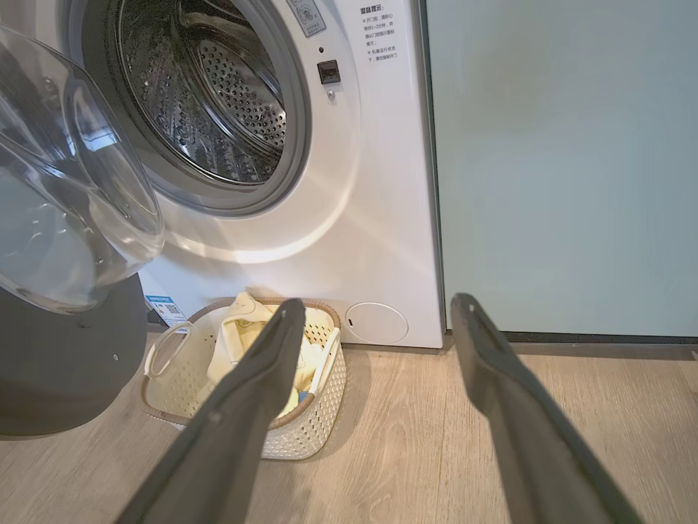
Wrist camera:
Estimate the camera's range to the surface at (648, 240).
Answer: approximately 39.6 centimetres
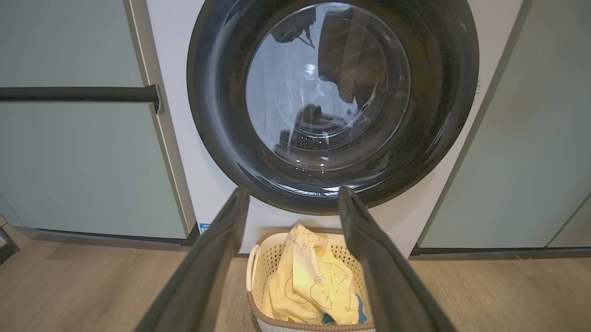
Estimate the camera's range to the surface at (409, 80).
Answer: approximately 39.1 centimetres
